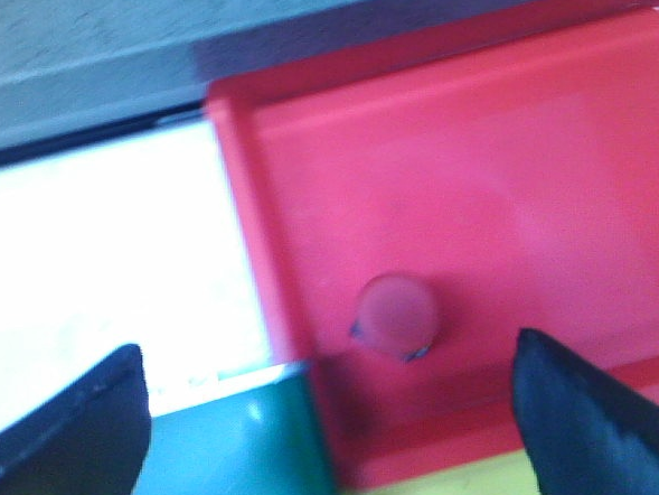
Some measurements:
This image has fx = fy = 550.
| point (590, 299) depth (from camera) | 32.8 cm |
| point (333, 175) distance from lens | 35.0 cm |
| point (73, 195) / point (289, 285) distance | 15.6 cm |
| point (100, 180) range from camera | 35.6 cm |
